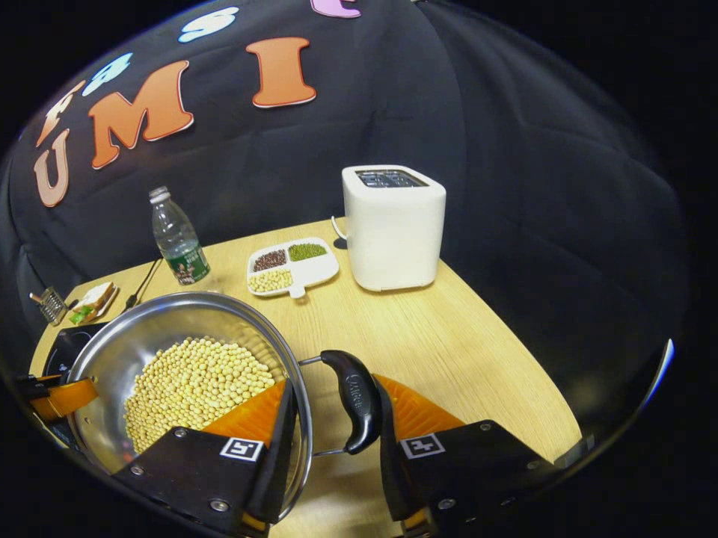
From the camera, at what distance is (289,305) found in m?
0.339

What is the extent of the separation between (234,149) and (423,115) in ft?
1.807

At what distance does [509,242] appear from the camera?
610 millimetres

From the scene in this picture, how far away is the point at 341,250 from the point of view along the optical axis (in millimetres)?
461

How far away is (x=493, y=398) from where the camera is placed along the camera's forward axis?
0.626 feet

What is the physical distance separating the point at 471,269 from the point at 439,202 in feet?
1.914

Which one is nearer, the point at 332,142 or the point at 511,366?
the point at 511,366

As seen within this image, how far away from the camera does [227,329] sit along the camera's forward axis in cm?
19.1

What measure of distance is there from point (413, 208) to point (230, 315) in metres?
0.231

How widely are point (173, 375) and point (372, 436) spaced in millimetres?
209

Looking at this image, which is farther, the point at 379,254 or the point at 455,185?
the point at 455,185

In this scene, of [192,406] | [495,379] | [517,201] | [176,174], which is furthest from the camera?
[517,201]

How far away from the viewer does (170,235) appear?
256 mm

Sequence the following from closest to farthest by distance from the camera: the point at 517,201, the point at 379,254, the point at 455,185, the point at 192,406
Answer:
the point at 192,406 → the point at 379,254 → the point at 517,201 → the point at 455,185

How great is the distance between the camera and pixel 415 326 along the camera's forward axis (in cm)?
29.3

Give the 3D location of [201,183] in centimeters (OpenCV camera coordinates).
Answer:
(-41.5, -27.1, 50.9)

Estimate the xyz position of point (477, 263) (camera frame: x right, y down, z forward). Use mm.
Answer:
(399, -23, 737)

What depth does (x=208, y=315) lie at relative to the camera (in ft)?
0.619

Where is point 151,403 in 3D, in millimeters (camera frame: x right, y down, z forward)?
(-198, 152, 131)

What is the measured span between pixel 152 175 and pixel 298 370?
0.705 meters

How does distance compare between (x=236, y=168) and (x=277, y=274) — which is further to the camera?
(x=236, y=168)

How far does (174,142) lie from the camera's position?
0.406 m

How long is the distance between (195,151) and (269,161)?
214 mm
